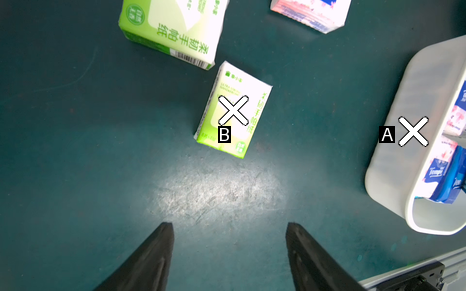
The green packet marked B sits 150mm from the camera.
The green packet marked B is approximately 51mm in width.
